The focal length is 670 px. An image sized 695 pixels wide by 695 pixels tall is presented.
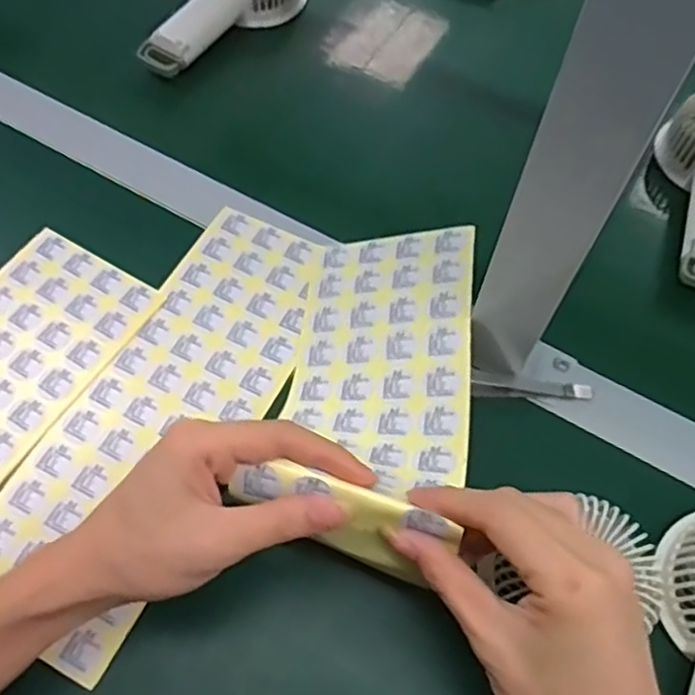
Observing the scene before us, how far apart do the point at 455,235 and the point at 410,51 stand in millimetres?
248

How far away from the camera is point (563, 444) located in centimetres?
41.4

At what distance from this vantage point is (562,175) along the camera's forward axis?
0.932ft

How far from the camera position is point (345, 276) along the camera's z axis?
44.9 centimetres

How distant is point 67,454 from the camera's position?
39.0cm

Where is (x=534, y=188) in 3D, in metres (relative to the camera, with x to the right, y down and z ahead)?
(0.081, -0.069, 0.296)

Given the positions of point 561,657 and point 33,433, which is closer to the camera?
point 561,657

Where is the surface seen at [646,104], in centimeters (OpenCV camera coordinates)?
(10.5, -8.6, 24.5)

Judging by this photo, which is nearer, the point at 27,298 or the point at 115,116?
the point at 27,298

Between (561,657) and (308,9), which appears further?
(308,9)

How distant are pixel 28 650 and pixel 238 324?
22.3cm

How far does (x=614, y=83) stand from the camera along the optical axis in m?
0.246

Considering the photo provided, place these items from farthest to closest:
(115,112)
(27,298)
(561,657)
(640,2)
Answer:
(115,112) > (27,298) > (561,657) > (640,2)

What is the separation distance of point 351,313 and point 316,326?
0.025 metres

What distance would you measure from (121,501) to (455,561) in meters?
0.151

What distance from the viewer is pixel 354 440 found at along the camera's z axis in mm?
371

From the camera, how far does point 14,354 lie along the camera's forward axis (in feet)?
1.384

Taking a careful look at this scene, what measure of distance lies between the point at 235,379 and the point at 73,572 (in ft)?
0.524

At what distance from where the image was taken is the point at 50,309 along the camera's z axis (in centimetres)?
43.7

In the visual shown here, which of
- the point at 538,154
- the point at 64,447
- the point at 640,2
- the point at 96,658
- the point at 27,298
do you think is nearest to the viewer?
the point at 640,2

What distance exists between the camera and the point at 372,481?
0.999 ft

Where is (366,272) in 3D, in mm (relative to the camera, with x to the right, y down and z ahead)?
(12, -49, 444)

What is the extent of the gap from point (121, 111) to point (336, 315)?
0.297 m
